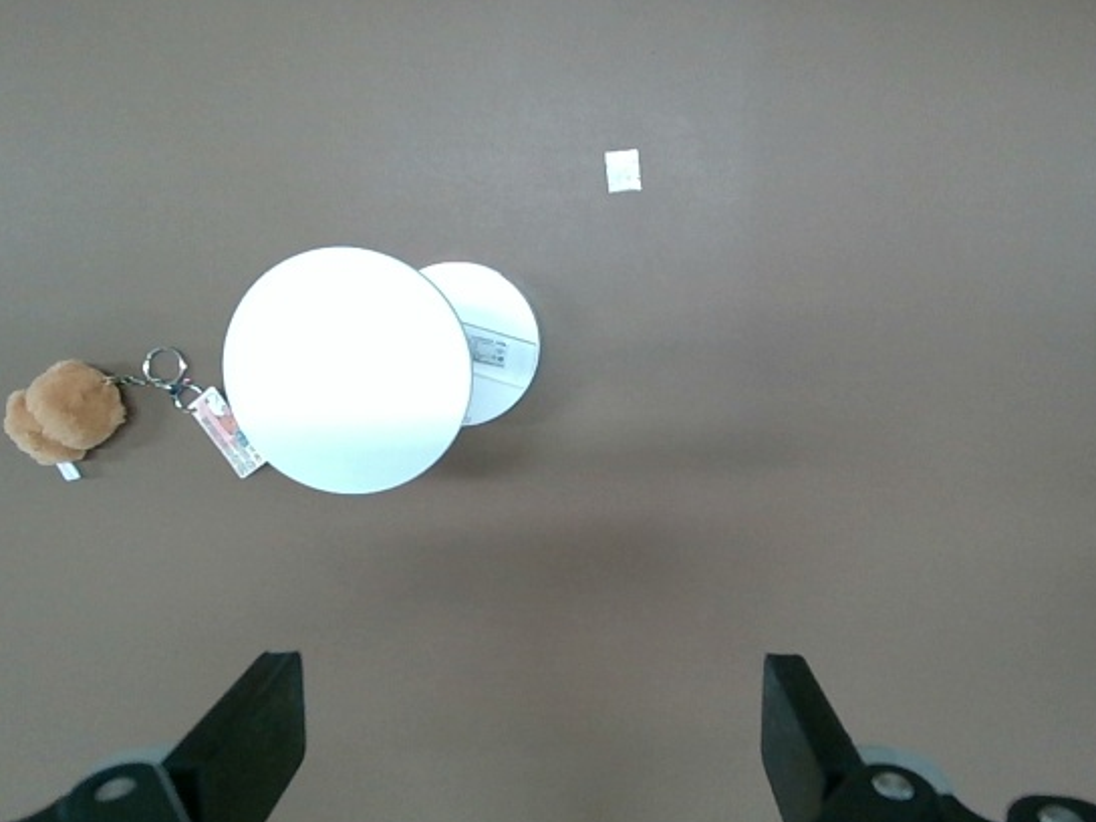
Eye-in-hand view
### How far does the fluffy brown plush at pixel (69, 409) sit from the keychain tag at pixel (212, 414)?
About 9.3 cm.

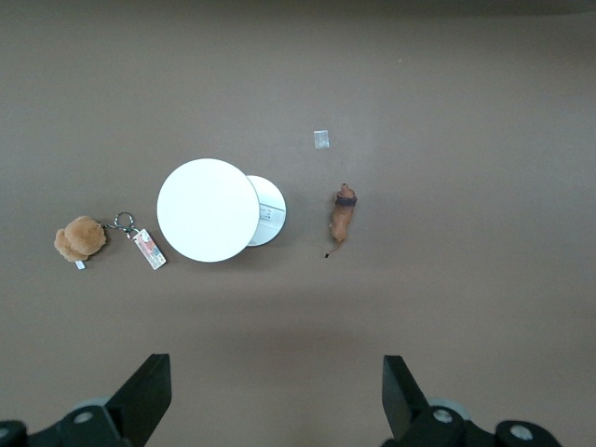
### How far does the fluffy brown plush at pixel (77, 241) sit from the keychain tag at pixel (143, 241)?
About 10.1 cm.

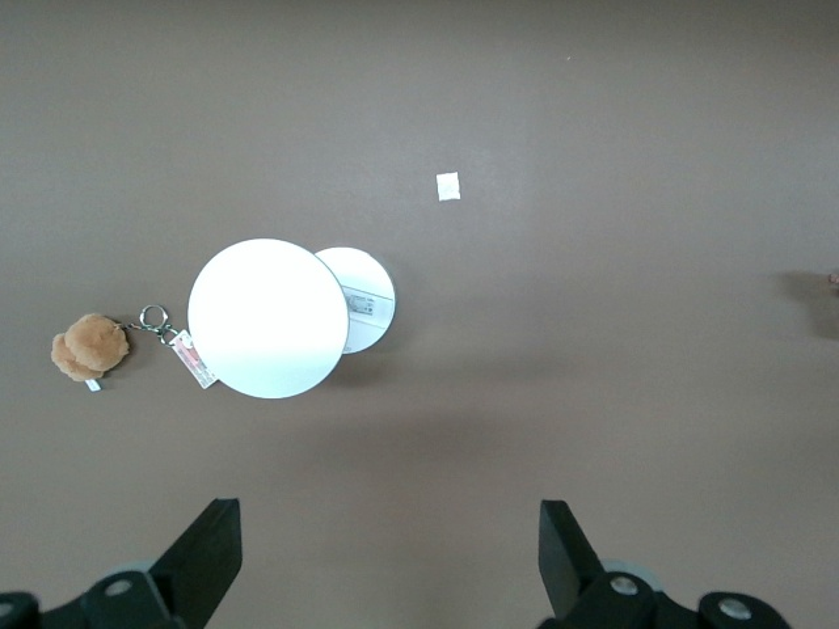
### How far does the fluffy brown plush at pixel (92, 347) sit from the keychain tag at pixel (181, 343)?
About 9.0 cm.

